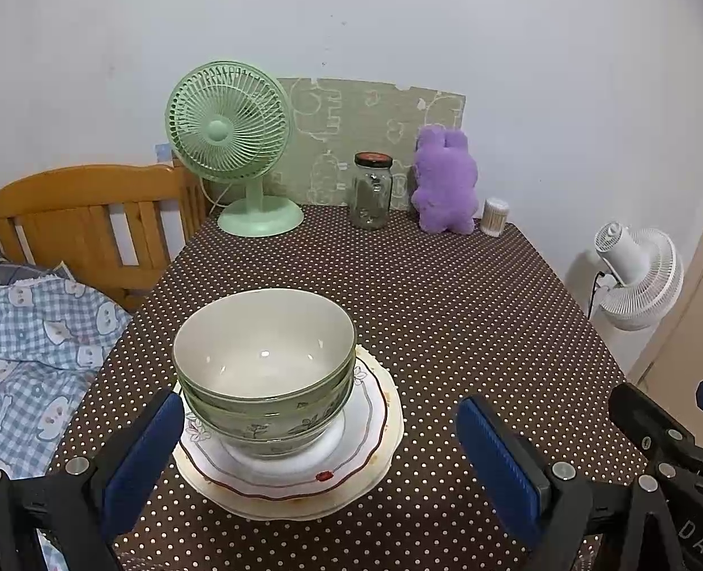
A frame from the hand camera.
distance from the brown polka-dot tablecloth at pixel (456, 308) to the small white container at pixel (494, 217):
0.304 m.
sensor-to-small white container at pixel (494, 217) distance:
0.671 m.
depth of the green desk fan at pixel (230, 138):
0.468 m.
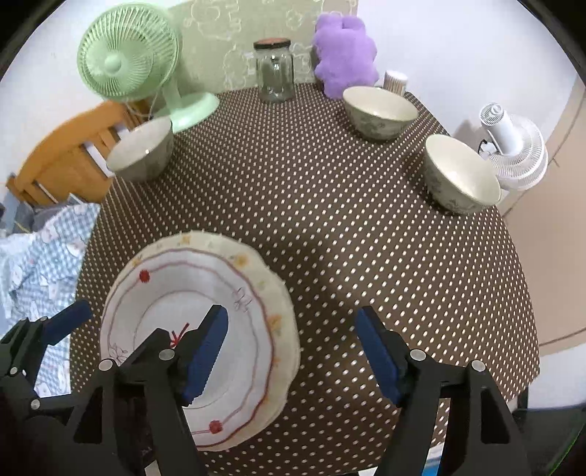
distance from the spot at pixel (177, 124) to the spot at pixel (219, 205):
0.260 m.
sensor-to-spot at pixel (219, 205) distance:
0.271 m.
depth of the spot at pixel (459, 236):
0.238 m.
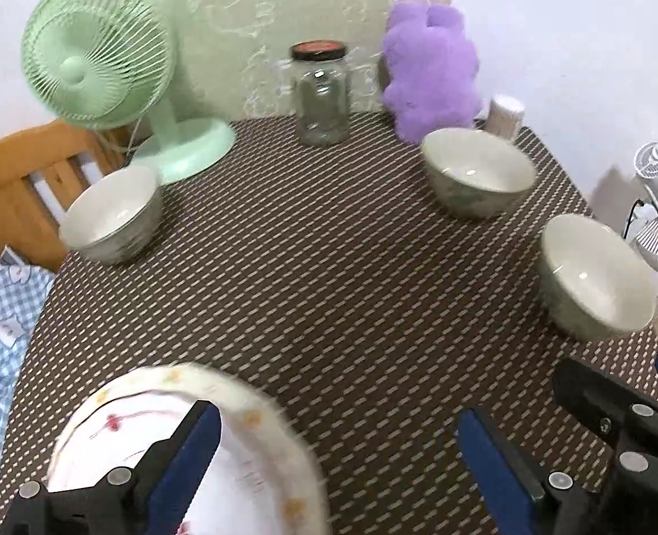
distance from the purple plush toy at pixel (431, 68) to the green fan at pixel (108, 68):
0.374 m.
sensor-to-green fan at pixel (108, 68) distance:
0.258 m.
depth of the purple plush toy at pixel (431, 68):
0.384 m.
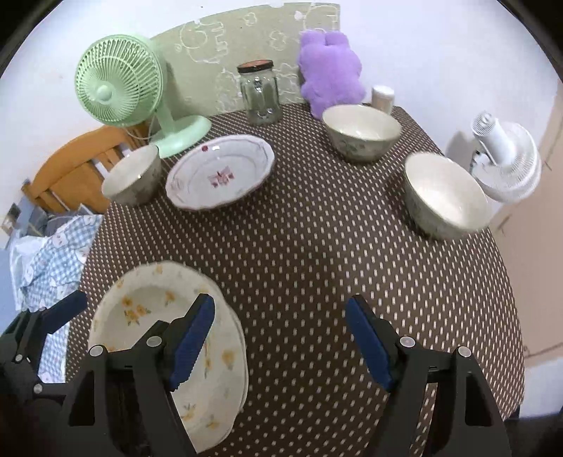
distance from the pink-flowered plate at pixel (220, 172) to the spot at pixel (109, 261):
0.234 m.
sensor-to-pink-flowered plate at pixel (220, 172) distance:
0.326 m.
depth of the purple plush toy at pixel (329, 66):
0.315 m.
